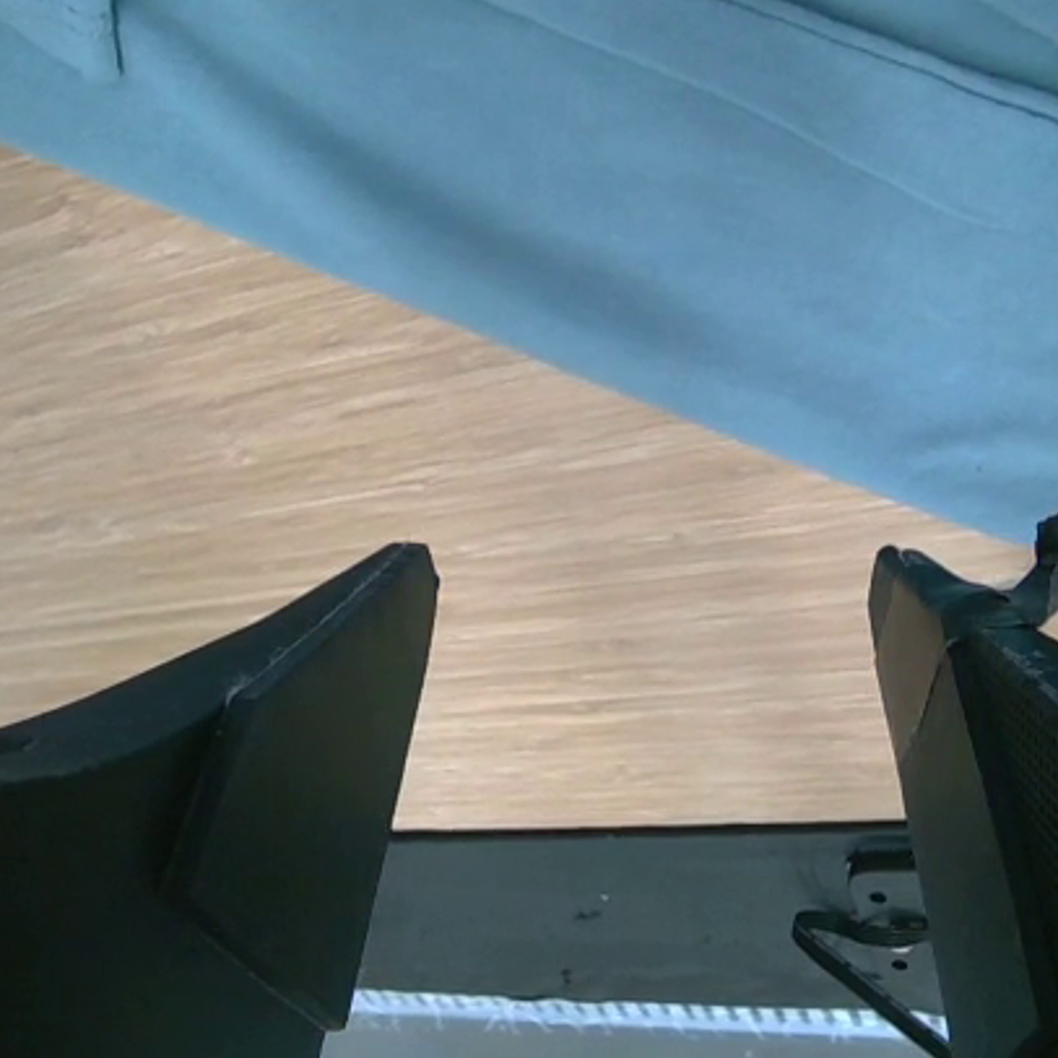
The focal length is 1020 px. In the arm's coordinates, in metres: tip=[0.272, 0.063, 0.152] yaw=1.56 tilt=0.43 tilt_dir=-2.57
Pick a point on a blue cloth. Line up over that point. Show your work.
Blue cloth: at (1022, 165)
Where the gripper would land: (786, 256)
Error right in the image: about 0.054 m
Error up in the image: about 0.029 m
Image right, in the arm's axes = (cos(yaw), sin(yaw)) = (cos(1.56), sin(1.56)) = (0.011, 1.000)
Image up, in the arm's axes = (-sin(yaw), cos(yaw)) = (-1.000, 0.011)
Move = error right * image right + error up * image up = 0.054 * (0.011, 1.000) + 0.029 * (-1.000, 0.011) = (-0.028, 0.054) m
Goal = tip + move = (0.272, 0.063) + (-0.028, 0.054) = (0.244, 0.117) m
Distance to move = sqrt((-0.028)^2 + 0.054^2) = 0.061 m
Lined up to begin with (within 0.02 m)? 0.061 >= 0.02, so no
